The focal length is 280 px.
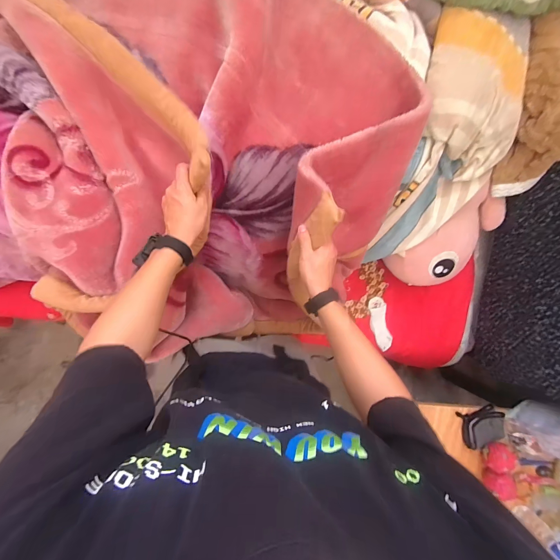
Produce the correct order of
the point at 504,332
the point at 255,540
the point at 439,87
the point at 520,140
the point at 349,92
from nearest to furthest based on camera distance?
the point at 255,540, the point at 349,92, the point at 439,87, the point at 520,140, the point at 504,332

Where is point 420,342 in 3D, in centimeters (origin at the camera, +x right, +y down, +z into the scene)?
(51.0, 22.8, 103.2)

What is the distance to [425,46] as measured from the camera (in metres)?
0.578

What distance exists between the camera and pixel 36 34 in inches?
20.59

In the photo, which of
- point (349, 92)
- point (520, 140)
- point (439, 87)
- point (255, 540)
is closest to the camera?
point (255, 540)

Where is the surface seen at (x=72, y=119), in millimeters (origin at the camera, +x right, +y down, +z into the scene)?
(-391, -302, 534)

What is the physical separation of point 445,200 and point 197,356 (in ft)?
2.464

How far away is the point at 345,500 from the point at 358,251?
0.505 m

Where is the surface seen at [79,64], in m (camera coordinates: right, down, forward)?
(-0.377, -0.404, 0.532)

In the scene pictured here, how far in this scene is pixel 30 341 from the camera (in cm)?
132.9

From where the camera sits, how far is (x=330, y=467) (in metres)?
0.265

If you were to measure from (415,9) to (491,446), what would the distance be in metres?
1.134

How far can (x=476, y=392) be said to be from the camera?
1.326 metres

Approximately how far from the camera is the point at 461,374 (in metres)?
1.360

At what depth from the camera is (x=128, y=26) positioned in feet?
1.829

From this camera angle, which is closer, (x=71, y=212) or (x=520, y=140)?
(x=71, y=212)

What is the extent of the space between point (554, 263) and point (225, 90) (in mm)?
927

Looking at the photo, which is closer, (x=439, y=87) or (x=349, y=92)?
(x=349, y=92)

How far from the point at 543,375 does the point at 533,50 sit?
2.707 feet

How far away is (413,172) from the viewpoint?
0.652 meters

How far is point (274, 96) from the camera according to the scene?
547 millimetres

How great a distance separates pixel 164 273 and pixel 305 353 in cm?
52.2

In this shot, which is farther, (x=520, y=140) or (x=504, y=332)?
(x=504, y=332)
